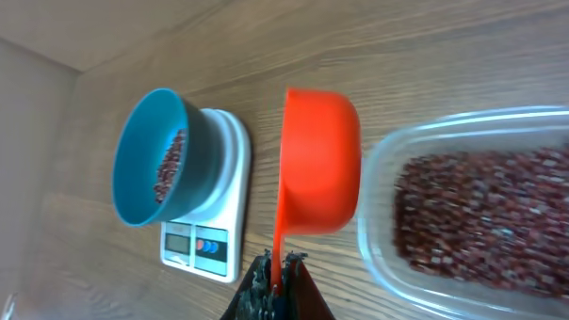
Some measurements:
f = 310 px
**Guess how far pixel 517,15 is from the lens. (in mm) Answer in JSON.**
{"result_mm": 246}

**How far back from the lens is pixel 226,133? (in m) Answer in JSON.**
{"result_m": 0.381}

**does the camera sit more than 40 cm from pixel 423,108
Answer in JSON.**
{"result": false}

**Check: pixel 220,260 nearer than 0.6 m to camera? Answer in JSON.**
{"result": true}

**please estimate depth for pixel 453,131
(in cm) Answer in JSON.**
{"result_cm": 19.4}

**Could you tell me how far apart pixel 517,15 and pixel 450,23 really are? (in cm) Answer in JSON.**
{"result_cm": 5.0}

